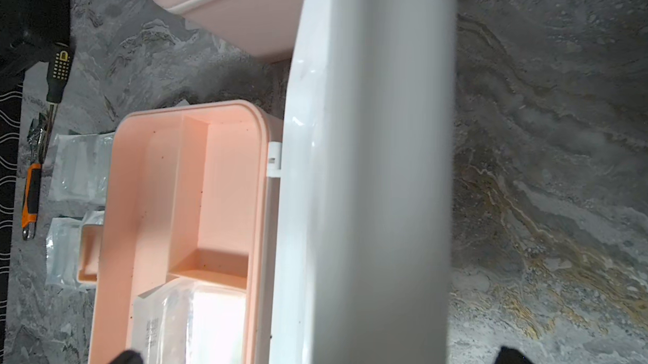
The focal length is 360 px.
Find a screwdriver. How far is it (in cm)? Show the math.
Pixel: (59, 65)
Edges: (22, 232), (62, 44)
Span in the image = sqrt((62 - 22)^2 + (232 - 44)^2) = 192 px
Real span: about 30.0 cm
Depth = focal length * real span / span in the image = 360 * 30.0 / 192 = 56.2 cm
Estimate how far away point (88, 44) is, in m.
0.568
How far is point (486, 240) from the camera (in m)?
0.266
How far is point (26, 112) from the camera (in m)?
0.651
